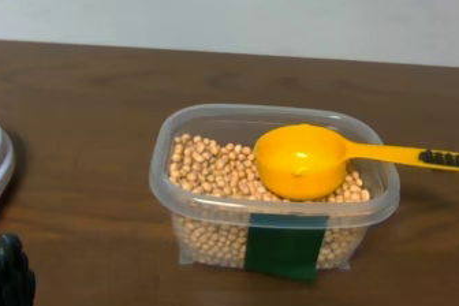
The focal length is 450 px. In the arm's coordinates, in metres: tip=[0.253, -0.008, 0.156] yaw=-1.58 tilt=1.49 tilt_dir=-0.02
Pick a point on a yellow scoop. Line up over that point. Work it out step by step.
Yellow scoop: at (303, 152)
Going straight down, the gripper lands: below the image
Offset right in the image: about 0.045 m
Offset up in the image: about 0.186 m
Image right, in the arm's axes = (cos(yaw), sin(yaw)) = (cos(-1.58), sin(-1.58)) = (-0.009, -1.000)
Image up, in the arm's axes = (-sin(yaw), cos(yaw)) = (1.000, -0.009)
Move = offset right * image right + offset up * image up = 0.045 * (-0.009, -1.000) + 0.186 * (1.000, -0.009) = (0.186, -0.047) m
Goal = tip + move = (0.253, -0.008) + (0.186, -0.047) = (0.439, -0.055) m
Distance to move = sqrt(0.186^2 + (-0.047)^2) = 0.192 m
Lined up before the move (within 0.02 m)? 0.192 >= 0.02, so no
